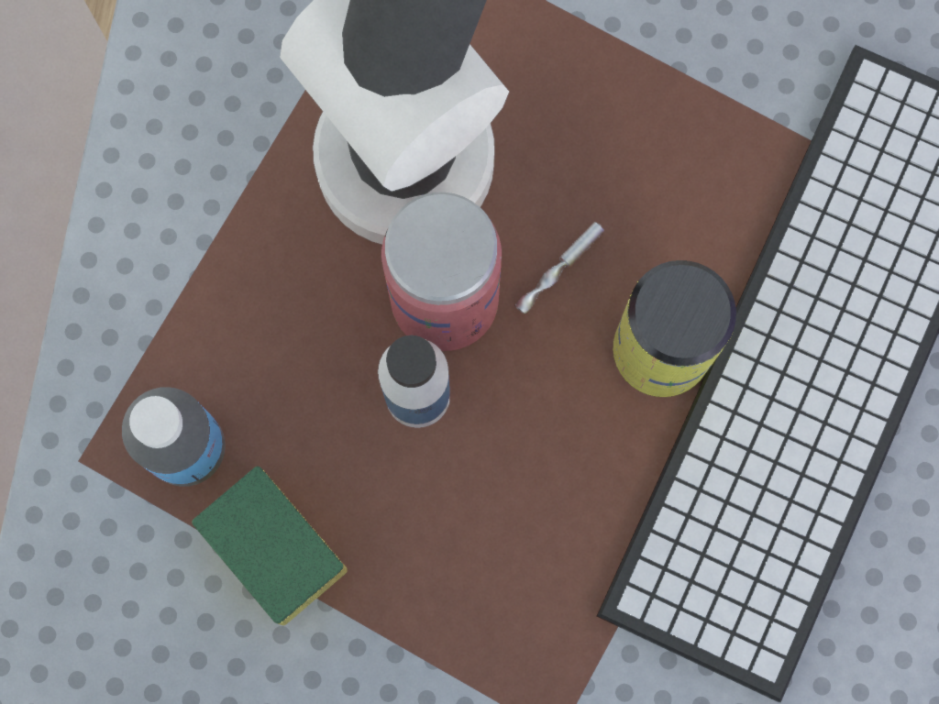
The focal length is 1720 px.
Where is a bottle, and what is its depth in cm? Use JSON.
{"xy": [414, 381], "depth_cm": 103.0}
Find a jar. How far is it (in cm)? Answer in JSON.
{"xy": [443, 269], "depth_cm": 102.5}
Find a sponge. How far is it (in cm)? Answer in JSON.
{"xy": [269, 546], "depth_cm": 110.2}
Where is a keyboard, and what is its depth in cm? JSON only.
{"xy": [798, 394], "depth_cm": 114.2}
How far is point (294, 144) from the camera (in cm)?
119.4
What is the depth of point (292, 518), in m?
1.105
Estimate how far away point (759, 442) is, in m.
1.136
